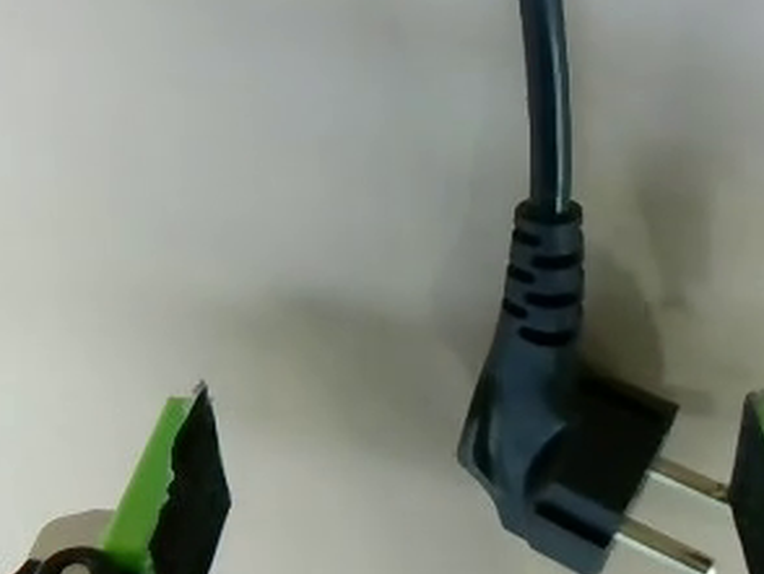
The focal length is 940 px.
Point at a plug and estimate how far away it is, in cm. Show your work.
Location: (560, 440)
Endpoints: (465, 469), (629, 384)
Size in pixels = √((629 - 465)² + (469 - 384)²) = 185 px
Real size ≈ 3.3 cm
Depth = focal length · real size / size in pixels = 940 · 3.3 / 185 = 16.8 cm
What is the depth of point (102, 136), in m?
0.188
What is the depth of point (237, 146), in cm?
18.2
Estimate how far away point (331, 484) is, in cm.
19.6
